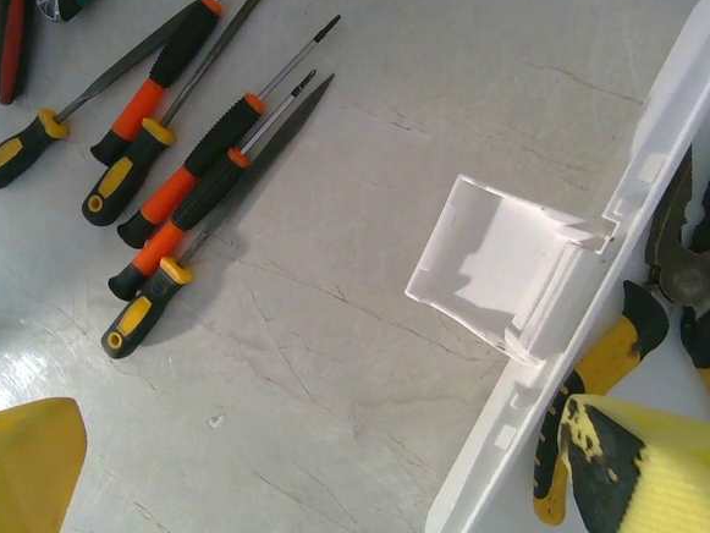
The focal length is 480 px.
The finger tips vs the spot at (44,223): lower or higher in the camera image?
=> Lower
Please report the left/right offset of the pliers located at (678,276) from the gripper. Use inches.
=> Right: 5.1 in
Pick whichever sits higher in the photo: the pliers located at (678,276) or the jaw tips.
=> The pliers located at (678,276)
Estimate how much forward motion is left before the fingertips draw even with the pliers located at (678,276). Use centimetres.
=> Approximately 8.0 cm
